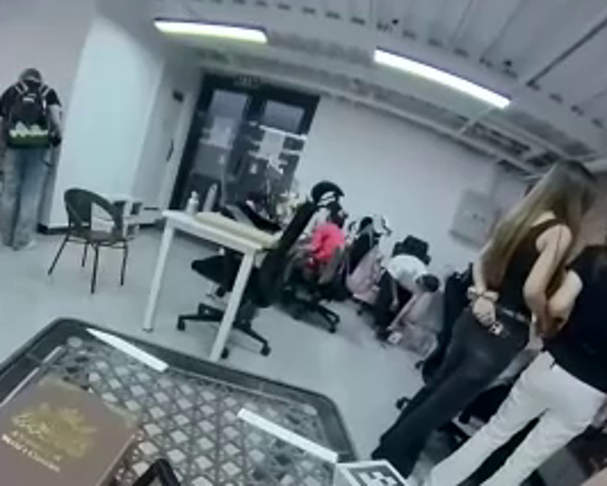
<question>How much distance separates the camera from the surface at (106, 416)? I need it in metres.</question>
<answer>approximately 0.32 metres</answer>
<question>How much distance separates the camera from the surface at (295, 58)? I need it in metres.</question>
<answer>approximately 4.06 metres</answer>
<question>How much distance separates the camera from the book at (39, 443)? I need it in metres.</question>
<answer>approximately 0.23 metres</answer>
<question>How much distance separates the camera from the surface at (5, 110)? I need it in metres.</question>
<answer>approximately 2.14 metres</answer>
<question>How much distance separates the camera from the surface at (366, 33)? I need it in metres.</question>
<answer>approximately 3.26 metres</answer>
